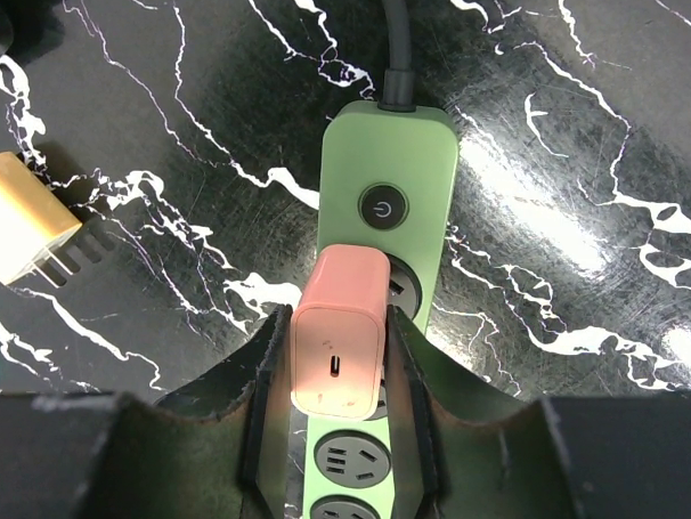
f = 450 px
(1) Estimate, in the real 3D scene, the distance from the spot at pixel (x=244, y=11) to the spot at pixel (x=355, y=489).
a: 33.4 cm b: 21.4 cm c: 81.0 cm d: 52.0 cm
Solution: b: 21.4 cm
(2) Estimate, in the real 3D scene, the distance from the spot at pixel (x=460, y=495) to the spot at pixel (x=160, y=333).
a: 97.8 cm b: 20.4 cm c: 34.4 cm d: 58.0 cm
Solution: b: 20.4 cm
(3) Estimate, in the real 3D scene, the distance from the spot at pixel (x=465, y=41) to the spot at pixel (x=267, y=277).
a: 24.3 cm b: 6.6 cm c: 46.6 cm d: 12.6 cm
Solution: d: 12.6 cm
(4) Depth reading at the spot at pixel (x=244, y=11)?
a: 72.0 cm b: 152.2 cm c: 16.1 cm d: 34.1 cm
Solution: c: 16.1 cm
(5) Relative to the camera, is the spot at pixel (x=160, y=333) nearer than the spot at pixel (x=460, y=495)?
a: Yes b: No
Solution: b: No
(6) From where this photo was taken, how far away is the spot at pixel (x=244, y=244)?
a: 6.8 cm b: 20.2 cm c: 3.9 cm d: 11.7 cm
Solution: b: 20.2 cm
(7) Compare the depth of the spot at pixel (x=465, y=41) and the spot at pixel (x=267, y=277); which is closer to the camera?
a: the spot at pixel (x=465, y=41) b: the spot at pixel (x=267, y=277)
Solution: a: the spot at pixel (x=465, y=41)
(8) Does the gap between the lens and the spot at pixel (x=355, y=489) exceed 9 cm?
a: No b: Yes
Solution: b: Yes
